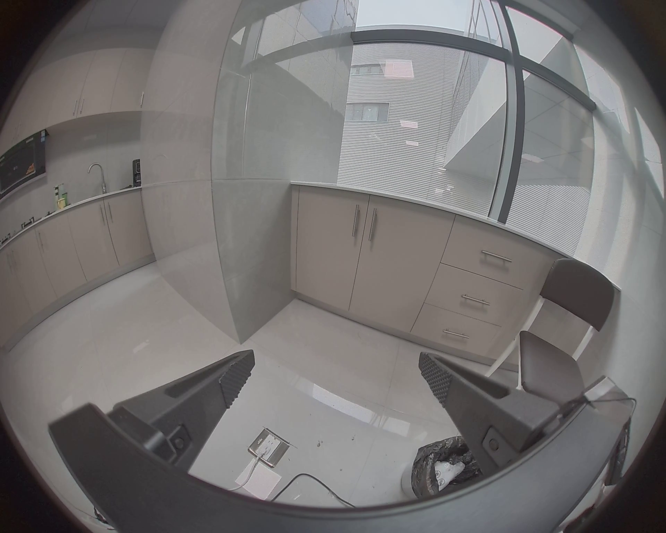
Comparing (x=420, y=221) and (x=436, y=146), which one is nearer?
(x=420, y=221)

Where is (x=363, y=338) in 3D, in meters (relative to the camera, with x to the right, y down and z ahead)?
(0.181, 0.425, 1.015)

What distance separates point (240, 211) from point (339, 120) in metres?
1.00

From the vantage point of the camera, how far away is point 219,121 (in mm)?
416

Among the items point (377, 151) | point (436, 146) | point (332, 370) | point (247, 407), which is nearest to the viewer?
point (247, 407)

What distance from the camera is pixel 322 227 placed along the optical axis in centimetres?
90.6

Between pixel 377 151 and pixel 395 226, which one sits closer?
pixel 395 226

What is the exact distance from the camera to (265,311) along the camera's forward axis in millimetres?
992

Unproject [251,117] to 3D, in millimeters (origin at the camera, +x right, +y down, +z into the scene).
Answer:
(-305, -560, 513)

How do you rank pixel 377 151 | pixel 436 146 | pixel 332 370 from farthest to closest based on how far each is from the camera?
pixel 377 151 → pixel 436 146 → pixel 332 370

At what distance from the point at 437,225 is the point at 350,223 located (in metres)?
0.39

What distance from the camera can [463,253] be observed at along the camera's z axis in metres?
0.66

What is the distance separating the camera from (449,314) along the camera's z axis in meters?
0.79

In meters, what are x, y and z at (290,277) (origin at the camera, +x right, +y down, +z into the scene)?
(-0.278, 0.067, 1.139)

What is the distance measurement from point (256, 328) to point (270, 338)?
0.10 metres

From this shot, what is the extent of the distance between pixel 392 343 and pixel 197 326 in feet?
3.89

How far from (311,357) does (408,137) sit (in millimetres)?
1477

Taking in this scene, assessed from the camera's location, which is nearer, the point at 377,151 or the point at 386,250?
the point at 386,250

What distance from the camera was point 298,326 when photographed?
105.2 centimetres

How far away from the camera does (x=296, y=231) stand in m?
0.98

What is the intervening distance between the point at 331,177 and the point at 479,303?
121.6 centimetres

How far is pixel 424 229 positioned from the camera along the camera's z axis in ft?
2.30

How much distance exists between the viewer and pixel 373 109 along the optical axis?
0.99 m
